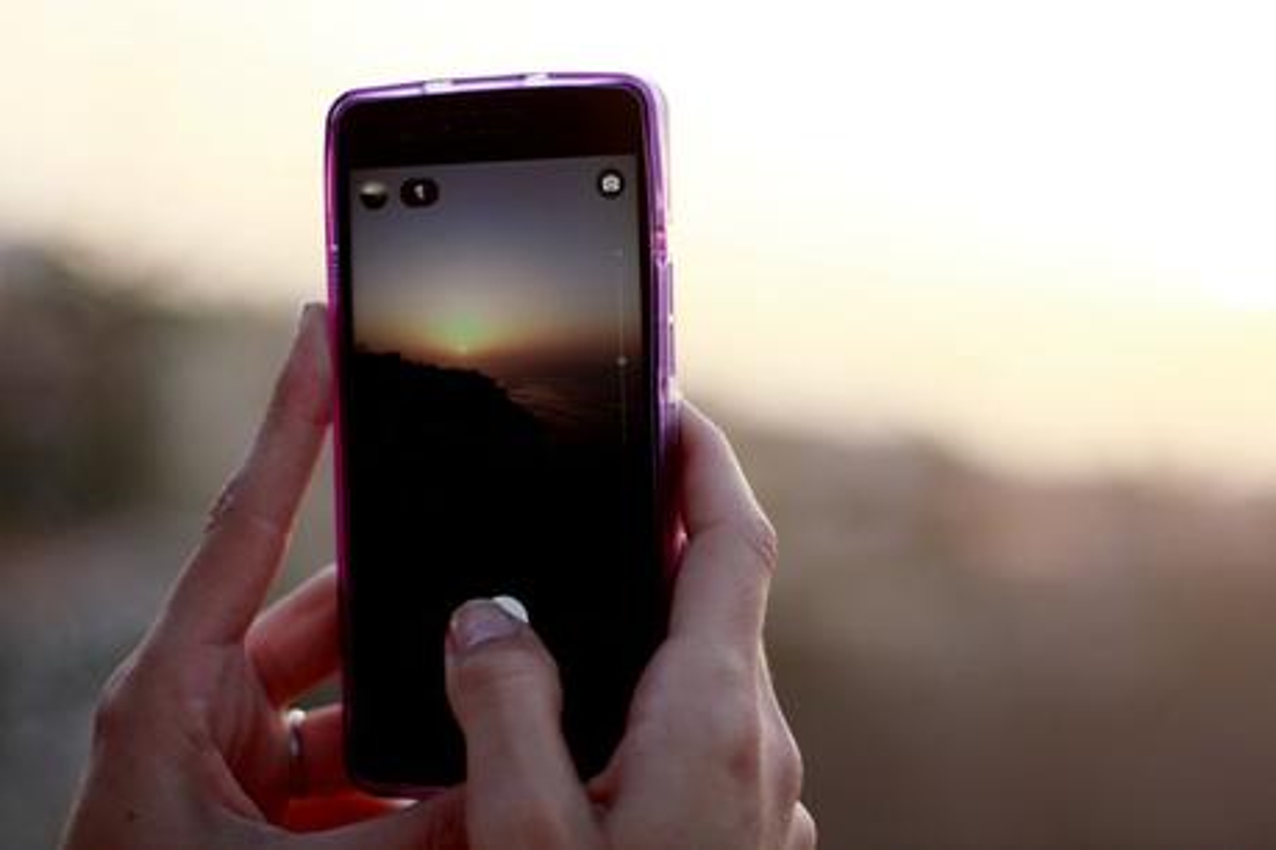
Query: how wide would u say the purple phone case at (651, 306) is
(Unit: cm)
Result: roughly 7.1 cm
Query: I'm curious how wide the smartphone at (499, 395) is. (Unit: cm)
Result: roughly 7.1 cm
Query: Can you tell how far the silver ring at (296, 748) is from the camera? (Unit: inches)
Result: roughly 20.0 in
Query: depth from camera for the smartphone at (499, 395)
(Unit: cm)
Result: roughly 49.2 cm
